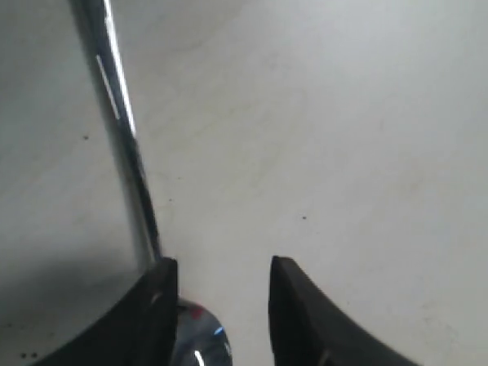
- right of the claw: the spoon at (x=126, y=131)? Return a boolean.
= false
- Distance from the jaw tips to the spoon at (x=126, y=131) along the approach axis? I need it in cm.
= 3.1
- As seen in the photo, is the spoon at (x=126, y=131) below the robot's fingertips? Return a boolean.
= false
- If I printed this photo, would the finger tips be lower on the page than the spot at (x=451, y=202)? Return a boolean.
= true
